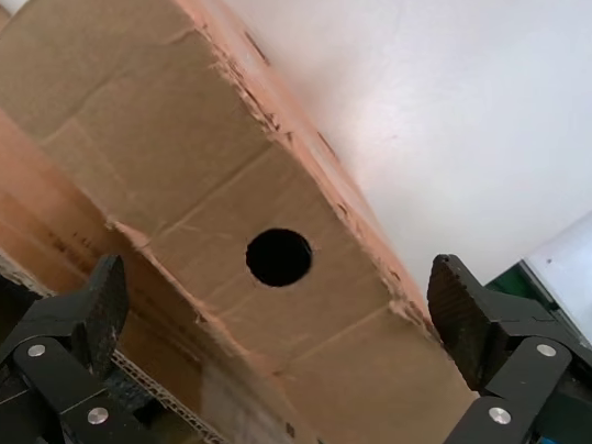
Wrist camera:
- What's the z-distance of the spot at pixel (3, 431) from the camera (cm)? Digits only.
= 9.0
- Quick one: depth of the spot at pixel (409, 234) (cm)? Digits only.
= 30.7
- Tell me whether the spot at pixel (200, 159) is closer to the camera than the spot at pixel (481, 431). Reply YES or NO.
= NO.
